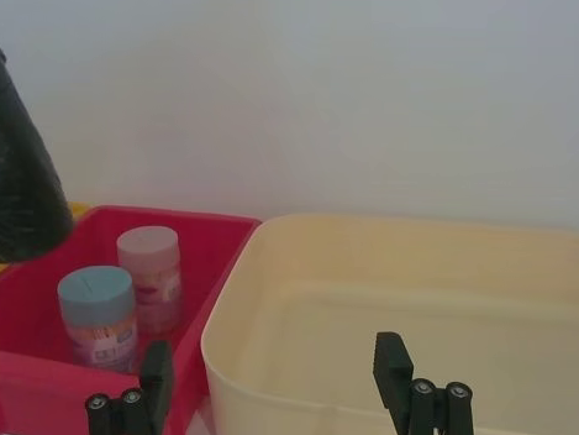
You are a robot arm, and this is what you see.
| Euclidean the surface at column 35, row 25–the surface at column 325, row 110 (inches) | 12.5 |
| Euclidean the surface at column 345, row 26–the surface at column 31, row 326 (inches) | 15.1 |
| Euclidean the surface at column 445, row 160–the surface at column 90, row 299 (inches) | 14.1 |
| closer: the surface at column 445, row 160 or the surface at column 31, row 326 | surface at column 31, row 326 |
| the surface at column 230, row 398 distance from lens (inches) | 9.7 |
